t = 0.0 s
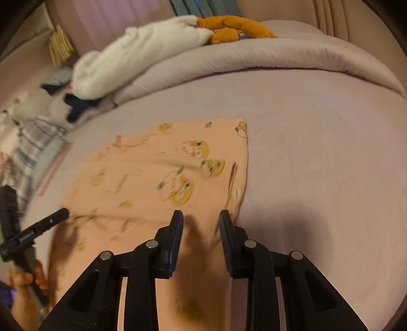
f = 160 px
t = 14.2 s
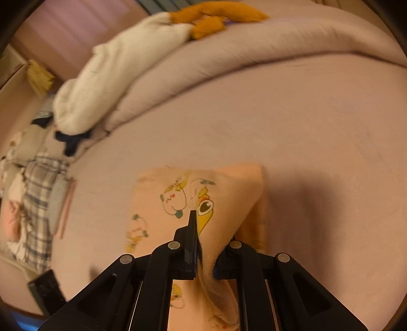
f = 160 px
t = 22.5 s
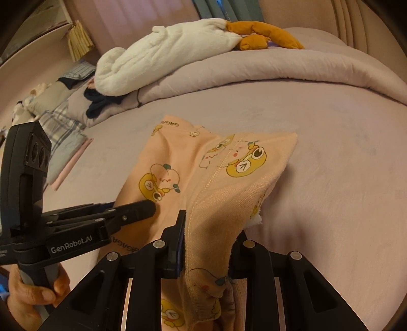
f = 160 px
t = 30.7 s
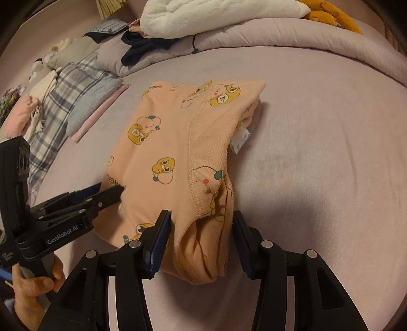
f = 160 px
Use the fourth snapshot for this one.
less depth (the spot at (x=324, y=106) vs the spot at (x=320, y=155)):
the spot at (x=320, y=155)
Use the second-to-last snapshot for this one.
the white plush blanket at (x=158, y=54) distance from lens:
13.8 inches
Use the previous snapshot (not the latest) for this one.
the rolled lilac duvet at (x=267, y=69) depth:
11.7 inches
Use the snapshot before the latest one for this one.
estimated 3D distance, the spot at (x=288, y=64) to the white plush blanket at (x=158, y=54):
14.3 inches
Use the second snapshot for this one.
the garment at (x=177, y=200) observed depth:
5.4 inches
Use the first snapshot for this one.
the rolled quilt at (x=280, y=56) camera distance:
10.5 inches
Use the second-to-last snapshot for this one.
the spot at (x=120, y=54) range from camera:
16.2 inches
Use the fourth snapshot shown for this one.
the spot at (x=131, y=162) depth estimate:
6.8 inches
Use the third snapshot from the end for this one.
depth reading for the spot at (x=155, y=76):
12.3 inches
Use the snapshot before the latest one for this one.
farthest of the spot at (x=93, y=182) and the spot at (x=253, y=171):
the spot at (x=93, y=182)
